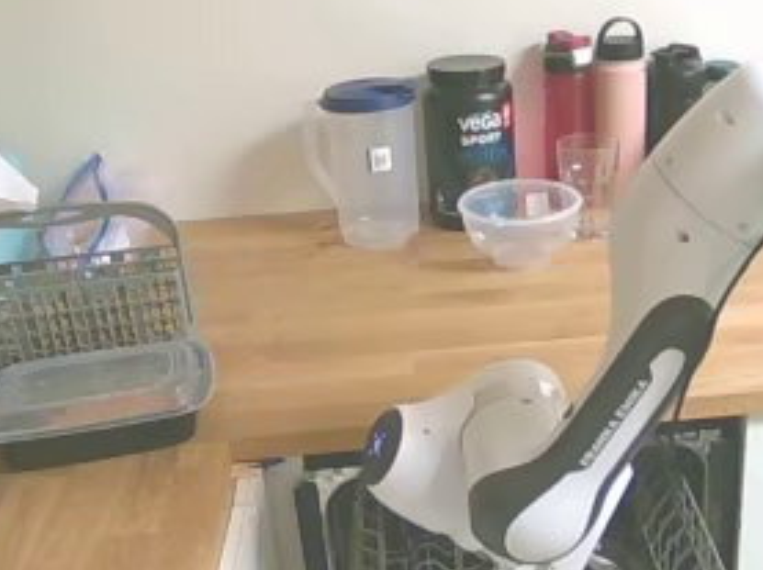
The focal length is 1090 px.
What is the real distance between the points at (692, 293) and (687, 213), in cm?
5.7
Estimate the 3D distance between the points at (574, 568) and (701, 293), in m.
0.367
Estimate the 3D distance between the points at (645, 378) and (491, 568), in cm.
30.6
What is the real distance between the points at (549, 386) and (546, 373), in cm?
1.8
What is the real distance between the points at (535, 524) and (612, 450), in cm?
8.1
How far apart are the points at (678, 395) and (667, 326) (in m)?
0.060
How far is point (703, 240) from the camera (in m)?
0.763
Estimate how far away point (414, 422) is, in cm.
90.3
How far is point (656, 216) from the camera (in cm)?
77.3
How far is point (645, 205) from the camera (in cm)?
78.1
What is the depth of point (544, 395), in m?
0.890
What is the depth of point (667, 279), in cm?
76.8
